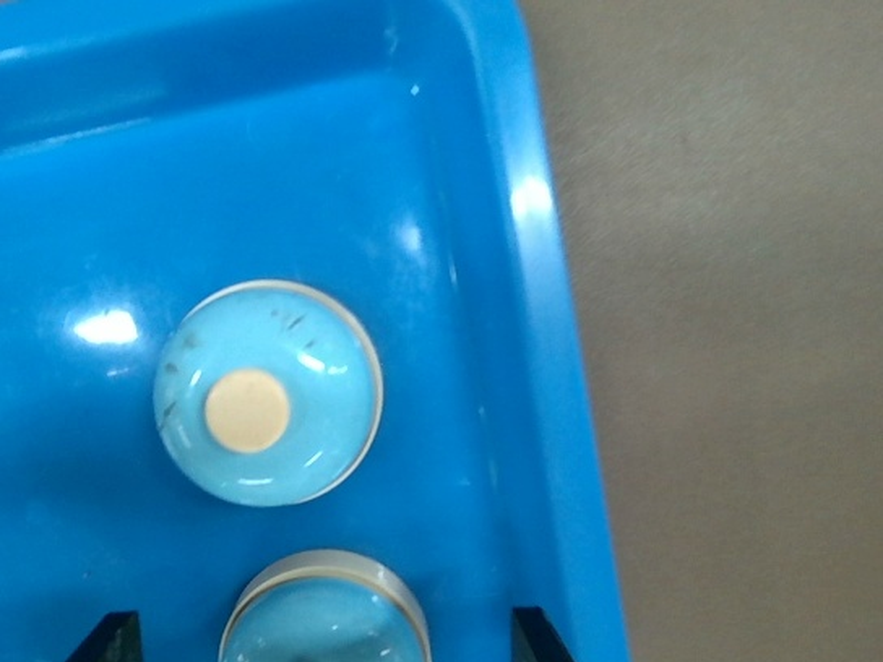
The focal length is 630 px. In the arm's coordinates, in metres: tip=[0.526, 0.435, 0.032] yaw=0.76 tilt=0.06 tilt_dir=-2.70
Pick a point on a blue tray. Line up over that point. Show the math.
Blue tray: pixel (65, 163)
Where the gripper would land: (329, 606)
Error right in the picture: about -0.078 m
Error up in the picture: about 0.125 m
Picture right, in the arm's axes = (cos(yaw), sin(yaw)) = (cos(0.76), sin(0.76)) = (0.725, 0.689)
Picture up, in the arm's axes = (-sin(yaw), cos(yaw)) = (-0.689, 0.725)
Move = error right * picture right + error up * picture up = -0.078 * (0.725, 0.689) + 0.125 * (-0.689, 0.725) = (-0.143, 0.037) m
Goal = tip + move = (0.526, 0.435) + (-0.143, 0.037) = (0.383, 0.472) m
Length of the move = sqrt((-0.143)^2 + 0.037^2) = 0.148 m
Lined up before moving (within 0.02 m)? 0.148 >= 0.02, so no
